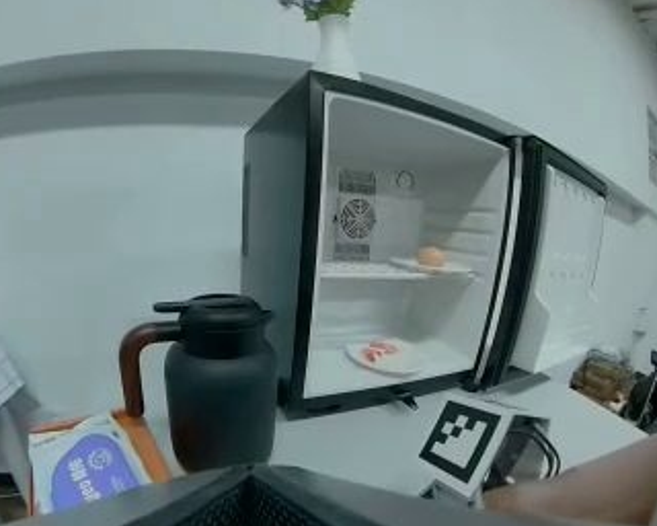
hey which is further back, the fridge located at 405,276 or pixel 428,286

Pixel 428,286

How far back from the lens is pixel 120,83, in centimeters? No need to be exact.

~73 centimetres

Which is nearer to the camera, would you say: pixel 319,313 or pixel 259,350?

Pixel 259,350

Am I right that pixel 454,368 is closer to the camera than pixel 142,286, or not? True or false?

True

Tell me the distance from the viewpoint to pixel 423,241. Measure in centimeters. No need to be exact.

~75 centimetres

